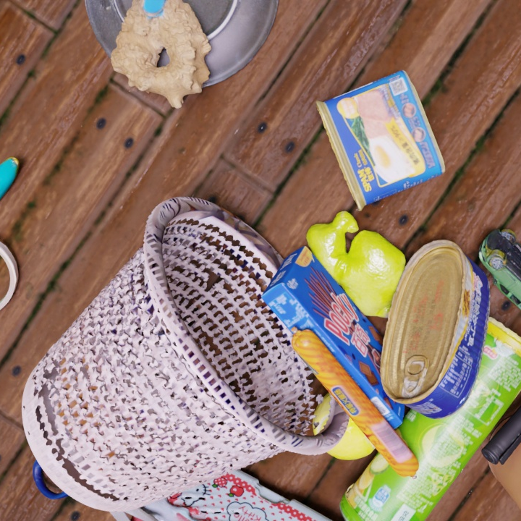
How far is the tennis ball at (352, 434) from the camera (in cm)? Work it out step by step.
Opposite edges: (319, 402), (366, 456)
Real size: about 6.4 cm
Apparent size = sqrt((366 - 319)^2 + (456 - 402)^2) = 72 px
Focal length: about 660 px
Depth = focal length * real size / apparent size = 660 * 6.4 / 72 = 58.7 cm
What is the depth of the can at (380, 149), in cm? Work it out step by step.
Opposite edges: (362, 86), (403, 190)
Real size: about 9.9 cm
Apparent size = sqrt((403 - 362)^2 + (190 - 86)^2) = 112 px
Depth = focal length * real size / apparent size = 660 * 9.9 / 112 = 58.3 cm
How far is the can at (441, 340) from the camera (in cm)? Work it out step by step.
Opposite edges: (452, 241), (417, 412)
Real size: about 14.8 cm
Apparent size = sqrt((452 - 417)^2 + (412 - 241)^2) = 175 px
Depth = focal length * real size / apparent size = 660 * 14.8 / 175 = 55.8 cm
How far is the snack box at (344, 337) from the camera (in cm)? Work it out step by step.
Opposite edges: (278, 268), (404, 414)
Real size: about 16.5 cm
Apparent size = sqrt((404 - 278)^2 + (414 - 268)^2) = 193 px
Depth = focal length * real size / apparent size = 660 * 16.5 / 193 = 56.4 cm
